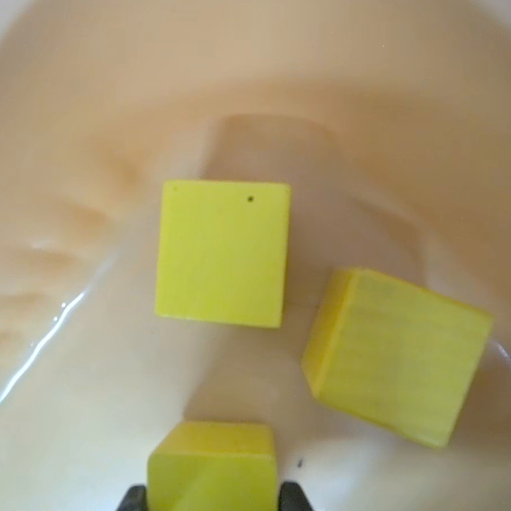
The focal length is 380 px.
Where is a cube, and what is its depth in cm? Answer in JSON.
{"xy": [395, 343], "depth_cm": 8.1}
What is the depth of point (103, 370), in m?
0.125
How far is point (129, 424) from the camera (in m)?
0.125
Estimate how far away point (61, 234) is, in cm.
10.5
